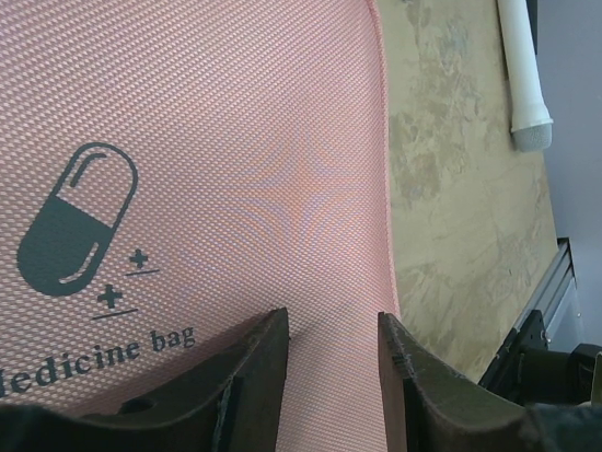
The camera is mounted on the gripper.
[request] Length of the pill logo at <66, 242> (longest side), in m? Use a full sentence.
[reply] Measured end to end, the pill logo at <66, 242> is approximately 0.037 m.
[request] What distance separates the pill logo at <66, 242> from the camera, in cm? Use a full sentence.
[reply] Relative to the camera, the pill logo at <66, 242> sits at a depth of 9.4 cm.
